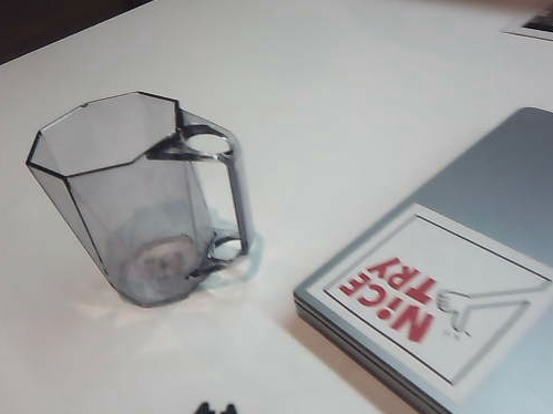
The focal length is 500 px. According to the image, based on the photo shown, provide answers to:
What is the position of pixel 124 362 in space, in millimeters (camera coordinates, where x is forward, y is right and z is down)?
(269, -82, 84)

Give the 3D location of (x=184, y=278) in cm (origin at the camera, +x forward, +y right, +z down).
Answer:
(28.9, -5.3, 4.1)

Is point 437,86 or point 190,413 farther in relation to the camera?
point 437,86

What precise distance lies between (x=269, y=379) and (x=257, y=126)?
25.1 centimetres

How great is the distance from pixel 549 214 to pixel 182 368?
0.213 meters

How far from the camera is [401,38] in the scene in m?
0.535

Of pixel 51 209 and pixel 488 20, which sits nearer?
pixel 51 209

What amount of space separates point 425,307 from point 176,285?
138 mm

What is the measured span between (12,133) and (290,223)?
13.27 inches

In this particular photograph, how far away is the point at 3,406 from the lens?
258mm

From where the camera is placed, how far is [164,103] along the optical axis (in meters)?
0.279

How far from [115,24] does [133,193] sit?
57.4 cm

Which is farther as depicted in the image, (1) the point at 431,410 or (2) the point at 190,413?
(2) the point at 190,413

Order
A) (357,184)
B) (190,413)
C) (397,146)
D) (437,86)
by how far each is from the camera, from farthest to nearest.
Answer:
(437,86) → (397,146) → (357,184) → (190,413)

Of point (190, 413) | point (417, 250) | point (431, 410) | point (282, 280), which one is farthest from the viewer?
point (282, 280)

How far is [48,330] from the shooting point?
0.971 ft

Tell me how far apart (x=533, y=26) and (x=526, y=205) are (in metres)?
0.306

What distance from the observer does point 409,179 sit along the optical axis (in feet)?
1.160

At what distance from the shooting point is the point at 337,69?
0.506 m

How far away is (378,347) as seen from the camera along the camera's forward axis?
0.753 feet

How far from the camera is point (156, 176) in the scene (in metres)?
0.244

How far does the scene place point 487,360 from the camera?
0.216m

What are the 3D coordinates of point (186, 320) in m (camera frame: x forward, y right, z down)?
(0.285, -0.051, 0.065)
